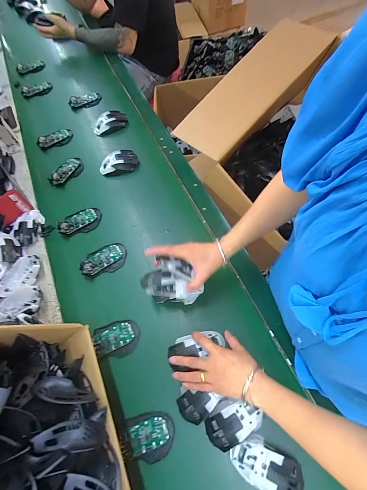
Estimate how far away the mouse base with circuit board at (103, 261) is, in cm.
63.7
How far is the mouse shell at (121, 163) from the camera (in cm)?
77.0
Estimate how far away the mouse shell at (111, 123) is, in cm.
87.2
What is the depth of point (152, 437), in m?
0.458
